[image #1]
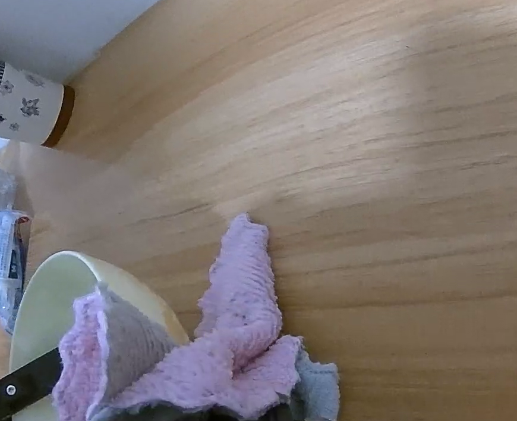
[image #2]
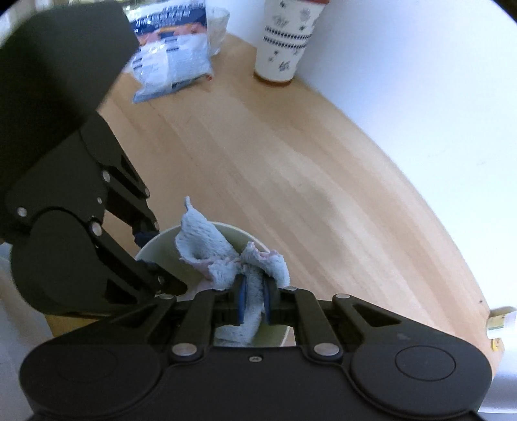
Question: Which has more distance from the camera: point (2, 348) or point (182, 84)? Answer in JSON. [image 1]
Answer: {"result": "point (2, 348)"}

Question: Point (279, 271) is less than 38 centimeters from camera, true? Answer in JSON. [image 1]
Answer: {"result": true}

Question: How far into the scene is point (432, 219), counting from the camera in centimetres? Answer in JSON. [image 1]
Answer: {"result_cm": 12.8}

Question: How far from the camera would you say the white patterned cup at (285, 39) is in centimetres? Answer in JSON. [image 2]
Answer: {"result_cm": 23.6}

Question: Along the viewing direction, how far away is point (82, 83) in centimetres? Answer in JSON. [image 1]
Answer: {"result_cm": 38.4}

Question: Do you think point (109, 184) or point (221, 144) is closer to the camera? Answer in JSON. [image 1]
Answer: {"result": "point (221, 144)"}

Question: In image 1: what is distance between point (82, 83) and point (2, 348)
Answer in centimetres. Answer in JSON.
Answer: {"result_cm": 29.1}

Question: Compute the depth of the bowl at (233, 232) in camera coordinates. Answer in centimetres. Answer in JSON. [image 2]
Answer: {"result_cm": 12.9}

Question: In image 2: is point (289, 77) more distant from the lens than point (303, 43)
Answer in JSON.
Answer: {"result": true}

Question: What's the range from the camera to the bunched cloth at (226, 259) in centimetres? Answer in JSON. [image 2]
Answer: {"result_cm": 12.2}

